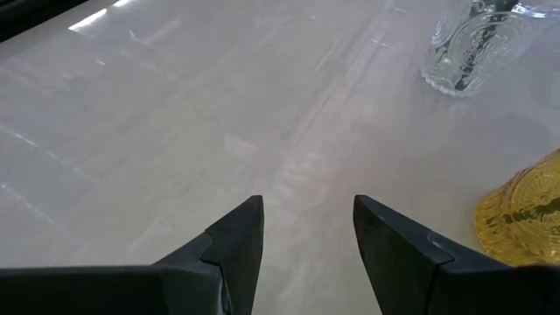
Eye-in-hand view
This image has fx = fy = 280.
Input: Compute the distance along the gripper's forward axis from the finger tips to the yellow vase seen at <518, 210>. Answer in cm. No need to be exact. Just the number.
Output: 3
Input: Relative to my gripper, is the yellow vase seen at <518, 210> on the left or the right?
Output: right
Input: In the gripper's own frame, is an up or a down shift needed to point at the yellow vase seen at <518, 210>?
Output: down
